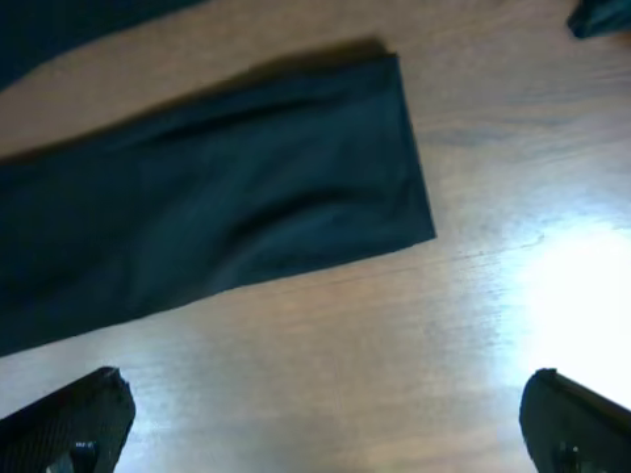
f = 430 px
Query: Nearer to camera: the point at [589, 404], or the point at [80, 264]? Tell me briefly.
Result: Should be the point at [589, 404].
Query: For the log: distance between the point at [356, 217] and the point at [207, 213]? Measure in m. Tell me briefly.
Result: About 0.101 meters, straight-line.
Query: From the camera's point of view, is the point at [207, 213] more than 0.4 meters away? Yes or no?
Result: no
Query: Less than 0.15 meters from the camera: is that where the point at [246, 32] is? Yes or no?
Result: no
